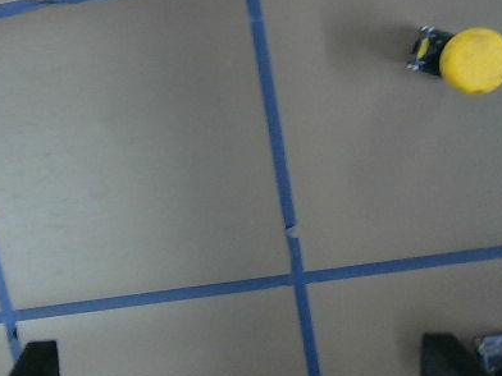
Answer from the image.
For the fingertips to be even with the yellow cap, the arm must advance 18.6 cm.
Depth aside, aligning with the yellow cap needs a move of 14.6 cm right and 8.3 cm up.
